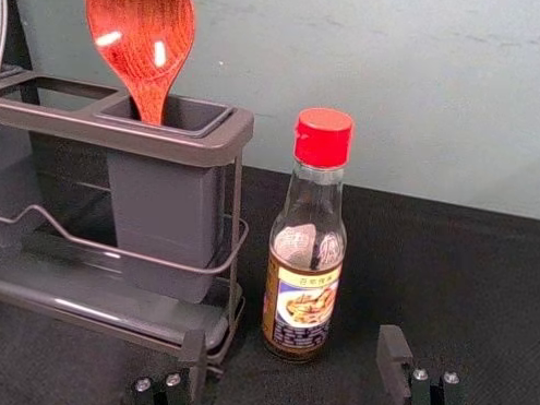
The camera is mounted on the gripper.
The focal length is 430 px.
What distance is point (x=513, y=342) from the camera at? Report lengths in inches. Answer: 13 in
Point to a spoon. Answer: (x=142, y=28)
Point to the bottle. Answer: (x=304, y=260)
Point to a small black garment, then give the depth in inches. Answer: small black garment not visible
